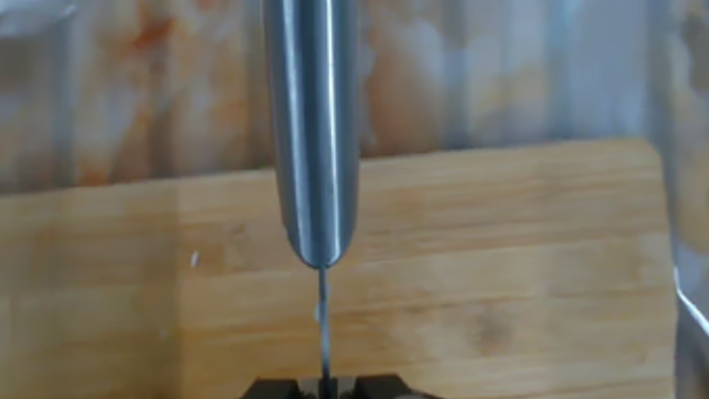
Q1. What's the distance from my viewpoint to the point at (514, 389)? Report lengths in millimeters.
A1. 370 millimeters

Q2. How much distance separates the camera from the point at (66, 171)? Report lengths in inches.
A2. 15.2 inches

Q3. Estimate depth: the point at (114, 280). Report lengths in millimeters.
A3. 371 millimeters

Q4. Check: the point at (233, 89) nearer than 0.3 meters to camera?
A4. nope

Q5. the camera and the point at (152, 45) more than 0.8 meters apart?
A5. nope

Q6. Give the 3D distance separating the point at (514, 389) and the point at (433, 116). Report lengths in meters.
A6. 0.111 meters

